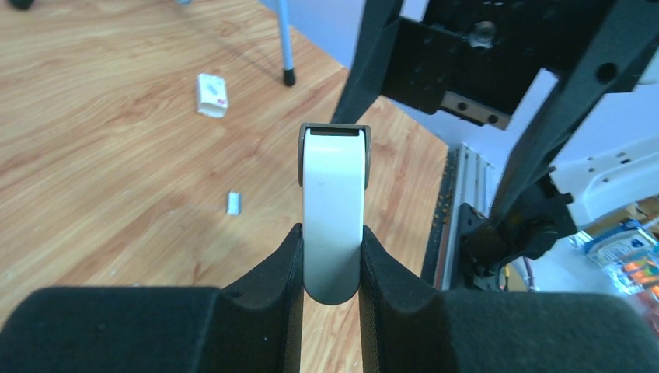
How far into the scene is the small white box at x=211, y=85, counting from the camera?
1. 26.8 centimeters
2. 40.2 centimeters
2. 40.2 centimeters
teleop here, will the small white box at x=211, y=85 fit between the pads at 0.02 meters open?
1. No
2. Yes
1. No
